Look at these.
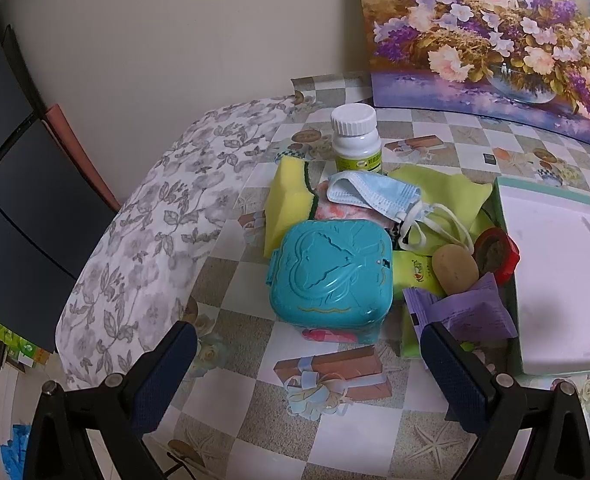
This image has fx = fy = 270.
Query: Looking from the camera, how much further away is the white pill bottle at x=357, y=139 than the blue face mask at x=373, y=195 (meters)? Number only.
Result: 0.055
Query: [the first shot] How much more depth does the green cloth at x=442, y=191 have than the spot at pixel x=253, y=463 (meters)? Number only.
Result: 0.079
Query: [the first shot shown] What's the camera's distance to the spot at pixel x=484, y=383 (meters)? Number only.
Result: 0.058
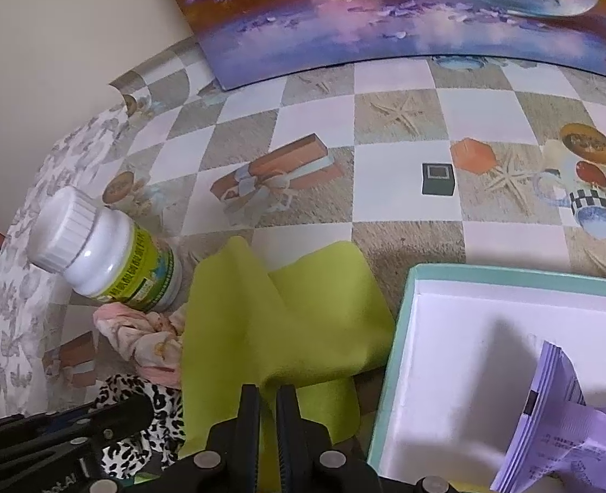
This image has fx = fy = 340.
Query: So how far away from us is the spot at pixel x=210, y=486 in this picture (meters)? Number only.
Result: 0.060
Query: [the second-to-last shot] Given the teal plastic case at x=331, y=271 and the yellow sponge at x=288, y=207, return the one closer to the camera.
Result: teal plastic case
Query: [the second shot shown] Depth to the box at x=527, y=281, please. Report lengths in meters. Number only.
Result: 0.128
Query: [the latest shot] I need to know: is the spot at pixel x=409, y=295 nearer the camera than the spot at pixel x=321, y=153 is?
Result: Yep
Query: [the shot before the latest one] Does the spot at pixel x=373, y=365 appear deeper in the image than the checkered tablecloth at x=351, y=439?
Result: Yep
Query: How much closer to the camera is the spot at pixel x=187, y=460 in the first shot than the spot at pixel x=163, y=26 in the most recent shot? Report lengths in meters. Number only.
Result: 0.183
